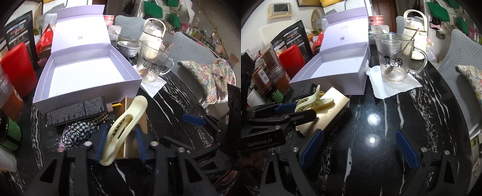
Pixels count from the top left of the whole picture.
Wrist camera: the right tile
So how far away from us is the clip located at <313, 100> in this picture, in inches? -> 4.9 inches
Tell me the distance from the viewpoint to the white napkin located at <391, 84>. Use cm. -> 20.9 centimetres
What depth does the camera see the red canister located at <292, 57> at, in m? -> 0.268 metres
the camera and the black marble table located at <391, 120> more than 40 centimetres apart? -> no
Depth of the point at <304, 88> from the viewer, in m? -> 0.181 metres
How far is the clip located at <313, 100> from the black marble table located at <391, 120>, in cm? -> 13.3 centimetres
